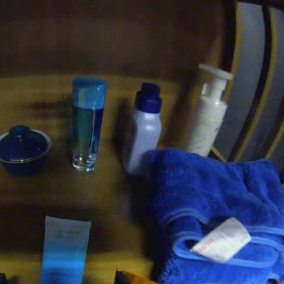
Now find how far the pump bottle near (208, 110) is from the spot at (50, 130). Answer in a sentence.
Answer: The segment joining the spot at (50, 130) and the pump bottle near (208, 110) has a length of 242mm.
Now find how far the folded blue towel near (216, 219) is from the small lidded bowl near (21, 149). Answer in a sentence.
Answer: The segment joining the small lidded bowl near (21, 149) and the folded blue towel near (216, 219) has a length of 223mm.
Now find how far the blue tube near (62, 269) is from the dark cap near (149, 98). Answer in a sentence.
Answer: The segment joining the dark cap near (149, 98) and the blue tube near (62, 269) has a length of 219mm.
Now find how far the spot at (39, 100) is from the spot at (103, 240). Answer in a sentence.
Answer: The segment joining the spot at (103, 240) and the spot at (39, 100) has a length of 243mm.
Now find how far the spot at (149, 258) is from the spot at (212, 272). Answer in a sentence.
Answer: The segment joining the spot at (212, 272) and the spot at (149, 258) has a length of 79mm.
